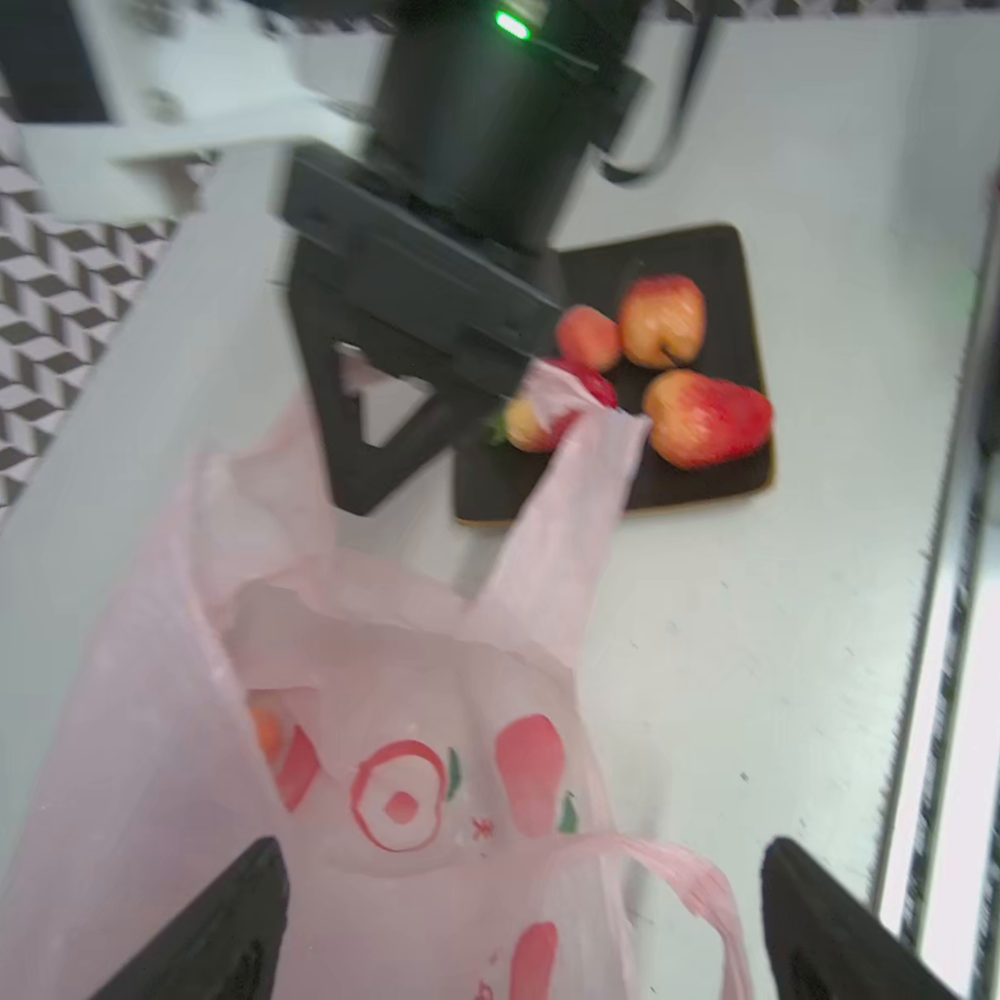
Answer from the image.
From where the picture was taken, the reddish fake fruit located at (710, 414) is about 32.2 centimetres away.
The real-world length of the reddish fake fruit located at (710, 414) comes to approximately 7.4 centimetres.
